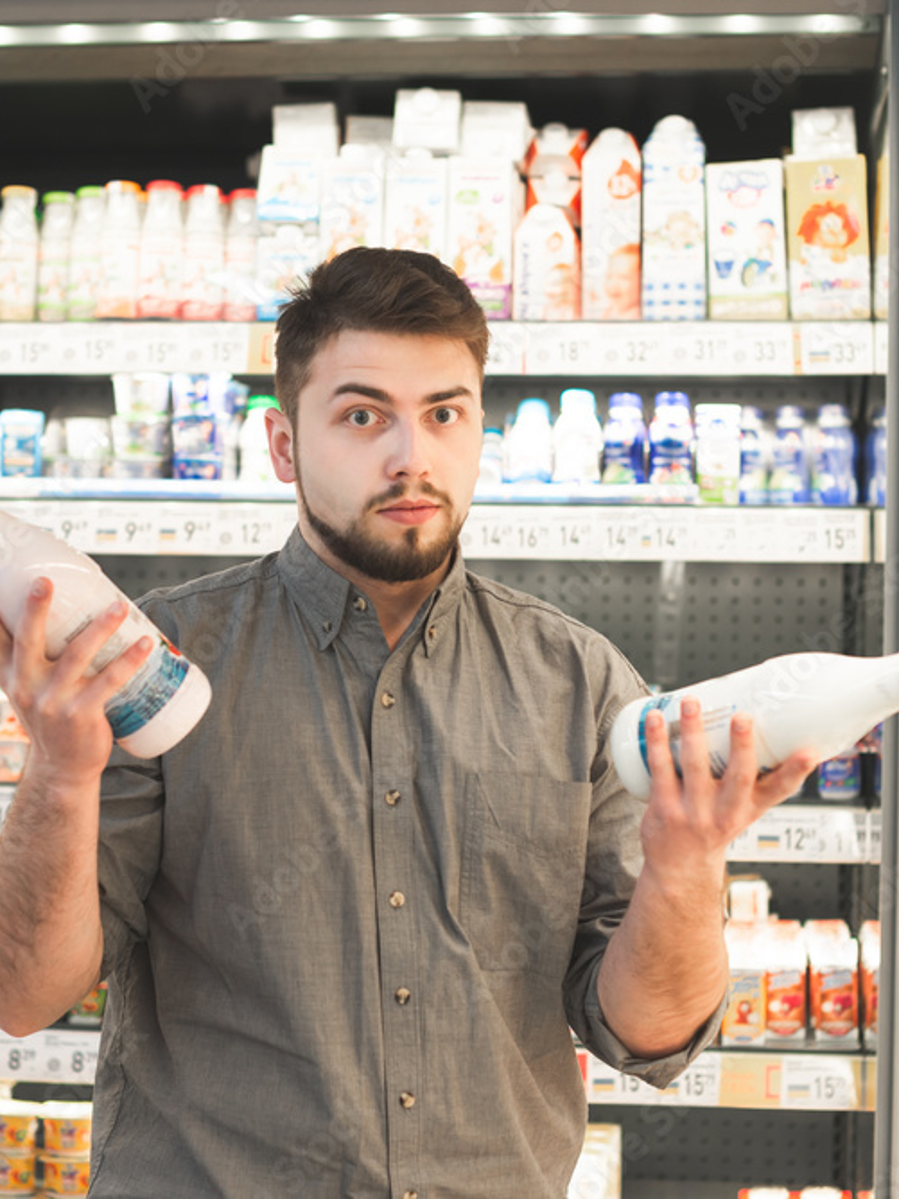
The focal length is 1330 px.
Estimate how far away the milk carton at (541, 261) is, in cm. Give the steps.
Edges: (546, 203), (546, 320)
True size ≈ 22.1 cm
Size in pixels = 320 − 203 = 117 px
Distance = focal length × true size ÷ size in pixels = 1330 × 22.1 ÷ 117 = 251.2 cm
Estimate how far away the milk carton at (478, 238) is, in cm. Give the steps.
Edges: (494, 157), (487, 317)
True size ≈ 30.0 cm
Size in pixels = √((494 − 487)² + (317 − 157)²) = 160 px
Distance = focal length × true size ÷ size in pixels = 1330 × 30.0 ÷ 160 = 249.4 cm
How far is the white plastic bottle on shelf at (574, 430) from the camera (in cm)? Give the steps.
Edges: (578, 388), (578, 483)
True size ≈ 18.2 cm
Size in pixels = 483 − 388 = 95 px
Distance = focal length × true size ÷ size in pixels = 1330 × 18.2 ÷ 95 = 254.8 cm
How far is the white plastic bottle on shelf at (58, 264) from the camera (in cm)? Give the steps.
Edges: (59, 191), (50, 322)
True size ≈ 26.1 cm
Size in pixels = √((59 − 50)² + (322 − 191)²) = 131 px
Distance = focal length × true size ÷ size in pixels = 1330 × 26.1 ÷ 131 = 265.0 cm
